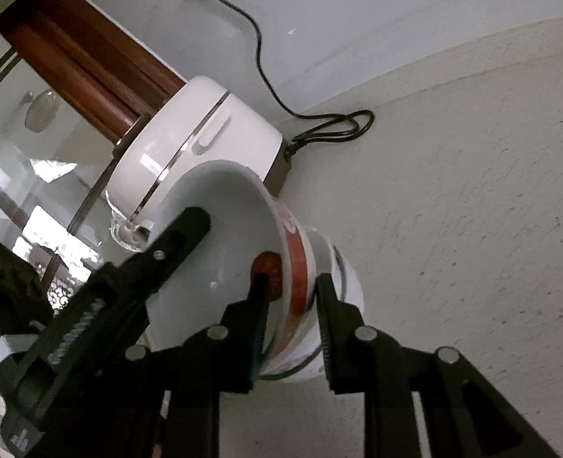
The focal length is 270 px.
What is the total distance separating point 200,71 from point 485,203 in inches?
20.65

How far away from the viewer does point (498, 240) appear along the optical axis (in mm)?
134

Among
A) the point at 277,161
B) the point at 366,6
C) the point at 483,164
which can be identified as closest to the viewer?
the point at 483,164

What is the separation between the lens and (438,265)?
0.164 meters

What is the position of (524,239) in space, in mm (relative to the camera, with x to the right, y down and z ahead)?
(148, 9, 119)

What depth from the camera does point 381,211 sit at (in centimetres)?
23.6

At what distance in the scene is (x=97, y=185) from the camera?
1.739 feet

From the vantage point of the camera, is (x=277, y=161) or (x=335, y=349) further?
(x=277, y=161)

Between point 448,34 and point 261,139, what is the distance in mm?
291

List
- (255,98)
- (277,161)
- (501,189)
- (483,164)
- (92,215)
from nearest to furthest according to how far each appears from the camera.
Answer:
(501,189)
(483,164)
(277,161)
(255,98)
(92,215)

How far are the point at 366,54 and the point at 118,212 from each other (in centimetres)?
39.7

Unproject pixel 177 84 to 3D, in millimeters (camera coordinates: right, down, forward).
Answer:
(-225, -305, 500)

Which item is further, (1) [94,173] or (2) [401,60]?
(1) [94,173]

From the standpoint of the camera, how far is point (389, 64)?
28.8cm

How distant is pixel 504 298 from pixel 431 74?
0.909ft

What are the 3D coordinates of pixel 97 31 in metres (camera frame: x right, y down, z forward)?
(-0.411, -0.420, 0.380)

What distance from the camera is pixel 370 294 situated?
19.4 centimetres

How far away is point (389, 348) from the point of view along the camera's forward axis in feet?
0.230

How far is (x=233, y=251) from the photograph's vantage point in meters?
0.161

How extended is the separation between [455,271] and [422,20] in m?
0.272

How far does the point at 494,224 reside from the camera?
142 mm

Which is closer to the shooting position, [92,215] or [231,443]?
[231,443]

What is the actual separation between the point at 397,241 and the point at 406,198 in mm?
43
